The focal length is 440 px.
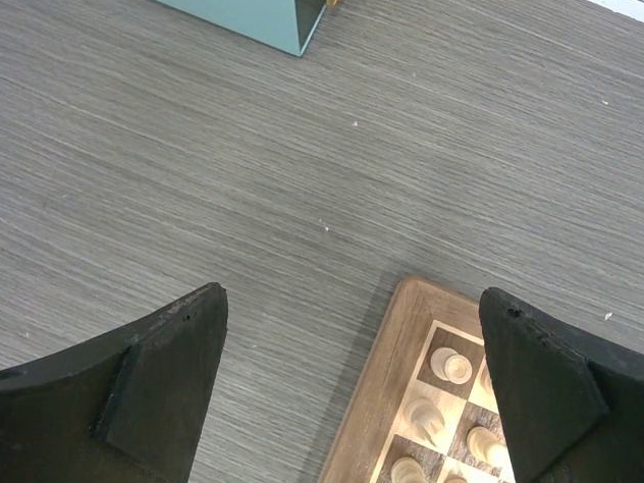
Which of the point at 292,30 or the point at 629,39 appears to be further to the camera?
the point at 629,39

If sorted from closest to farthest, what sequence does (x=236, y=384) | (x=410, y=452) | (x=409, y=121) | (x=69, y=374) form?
(x=69, y=374) < (x=410, y=452) < (x=236, y=384) < (x=409, y=121)

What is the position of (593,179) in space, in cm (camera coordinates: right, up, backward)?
(17.9, 4.1, -27.4)

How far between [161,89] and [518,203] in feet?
0.797

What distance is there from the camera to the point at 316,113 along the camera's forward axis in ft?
0.947

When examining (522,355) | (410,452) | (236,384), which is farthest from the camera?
(236,384)

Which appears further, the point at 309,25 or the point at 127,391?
the point at 309,25

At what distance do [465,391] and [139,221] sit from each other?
0.217m

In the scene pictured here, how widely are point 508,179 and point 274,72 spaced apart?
16.9 centimetres

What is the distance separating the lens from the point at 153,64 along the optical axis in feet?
0.980

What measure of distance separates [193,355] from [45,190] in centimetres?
22.4

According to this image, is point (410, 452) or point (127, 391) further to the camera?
point (410, 452)

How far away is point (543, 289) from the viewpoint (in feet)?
0.866

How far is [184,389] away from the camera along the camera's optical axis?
115 mm

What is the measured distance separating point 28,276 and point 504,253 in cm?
29.1

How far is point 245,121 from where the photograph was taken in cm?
29.0

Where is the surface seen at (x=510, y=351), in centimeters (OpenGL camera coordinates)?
(5.1, -3.0, -11.5)

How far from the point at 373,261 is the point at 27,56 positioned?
26.3 centimetres

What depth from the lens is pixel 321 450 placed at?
0.254 metres

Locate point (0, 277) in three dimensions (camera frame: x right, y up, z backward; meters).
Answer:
(-0.191, -0.022, -0.278)

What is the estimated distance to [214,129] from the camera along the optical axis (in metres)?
0.289

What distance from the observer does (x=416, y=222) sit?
10.80 inches

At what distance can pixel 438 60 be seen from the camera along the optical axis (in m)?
0.292
